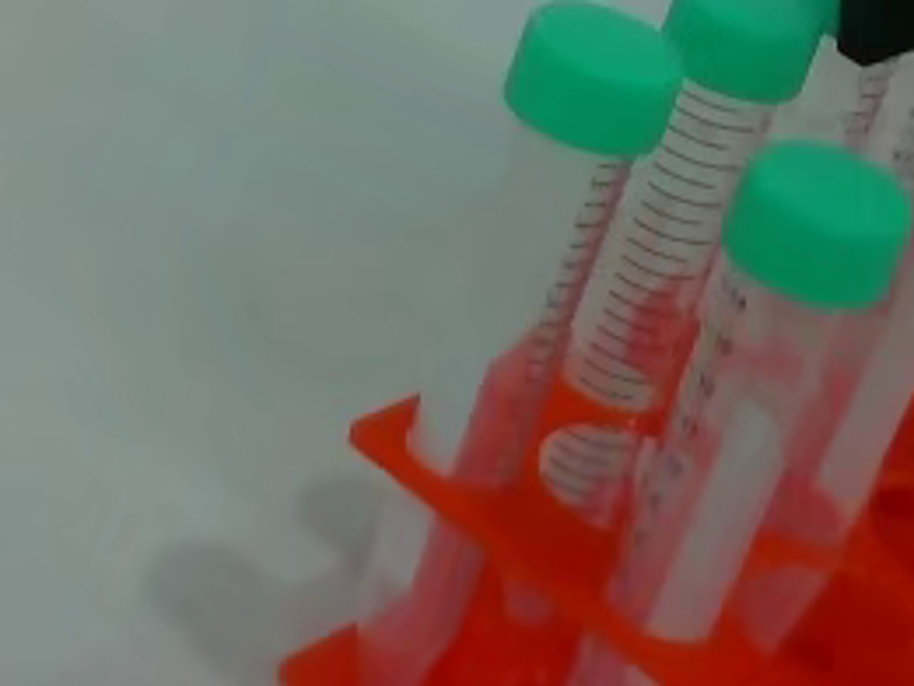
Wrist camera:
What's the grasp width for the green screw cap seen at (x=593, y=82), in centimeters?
2.0 centimeters

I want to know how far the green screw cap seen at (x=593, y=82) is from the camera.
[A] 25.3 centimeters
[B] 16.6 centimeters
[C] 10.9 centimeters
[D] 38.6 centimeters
A

